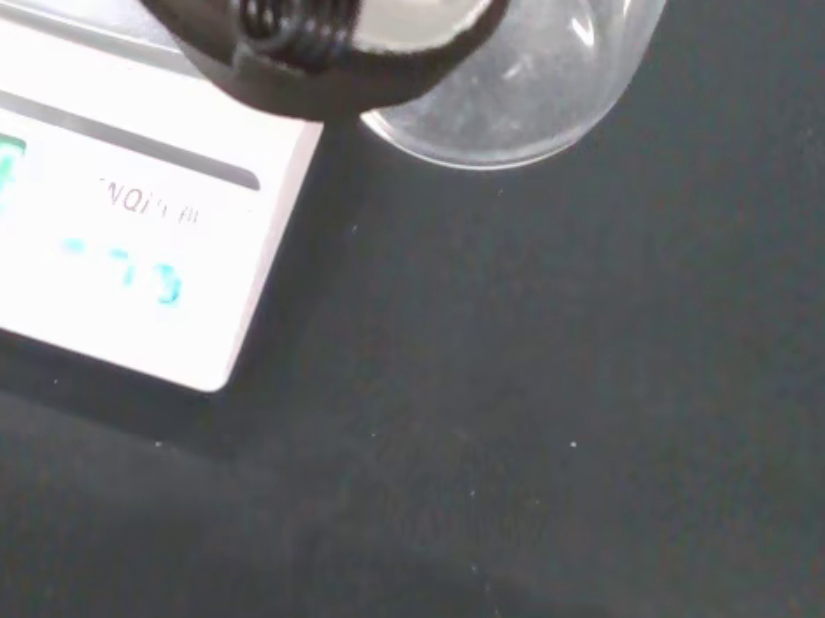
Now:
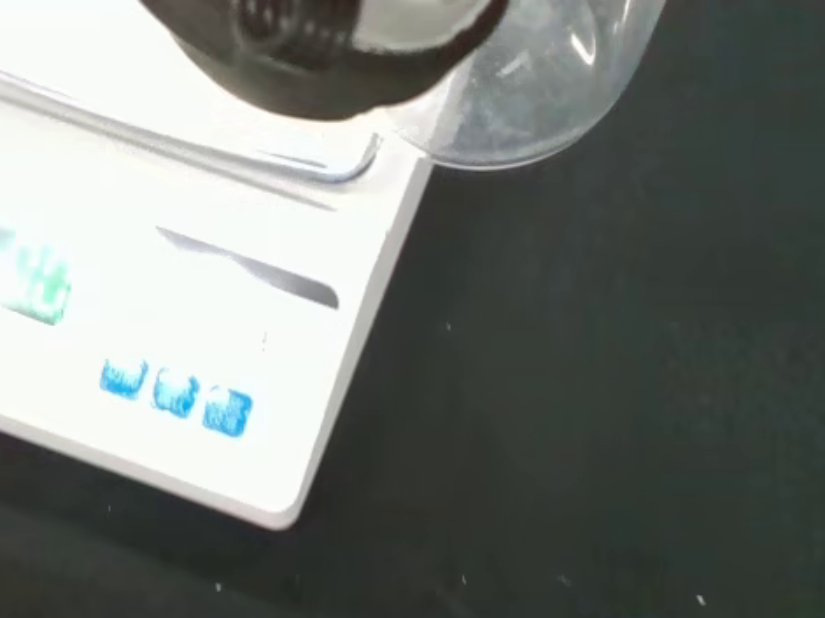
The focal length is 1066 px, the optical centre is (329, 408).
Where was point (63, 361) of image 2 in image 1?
[12, 244]
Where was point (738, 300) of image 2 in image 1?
[595, 206]
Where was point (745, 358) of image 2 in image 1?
[603, 252]
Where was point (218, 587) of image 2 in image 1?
[157, 444]
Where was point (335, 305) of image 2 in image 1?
[257, 188]
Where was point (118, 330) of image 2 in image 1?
[61, 215]
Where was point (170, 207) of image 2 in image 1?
[106, 107]
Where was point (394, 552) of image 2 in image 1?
[311, 413]
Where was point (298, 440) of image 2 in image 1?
[225, 307]
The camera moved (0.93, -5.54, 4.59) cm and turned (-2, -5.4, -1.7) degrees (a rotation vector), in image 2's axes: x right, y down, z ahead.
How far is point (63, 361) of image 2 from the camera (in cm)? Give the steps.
Same point in image 1: (12, 244)
Lens distortion: small
Without the rotation = (12, 244) rotated by (2, 5.4, 1.7) degrees = (123, 202)
Parallax in y = 202 - 361 = -159 px
Pixels from centre = 202 - 408 = -206 px
Depth = (focal length * move down - pixels from centre * move ahead) / parallax = (1066 * (-5.54) - (-206) * 4.59) / (-159) = (-5905.64 - (-945.54)) / (-159) = -4960.1 / (-159) = 31.2 cm
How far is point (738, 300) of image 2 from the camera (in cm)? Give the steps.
Same point in image 1: (595, 206)
Lens distortion: small
Without the rotation = (595, 206) rotated by (2, 5.4, 1.7) degrees = (714, 170)
Parallax in y = 170 - 300 = -130 px
Pixels from centre = 170 - 408 = -238 px
Depth = (focal length * move down - pixels from centre * move ahead) / parallax = (1066 * (-5.54) - (-238) * 4.59) / (-130) = (-5905.64 - (-1092.42)) / (-130) = -4813.22 / (-130) = 37.0 cm
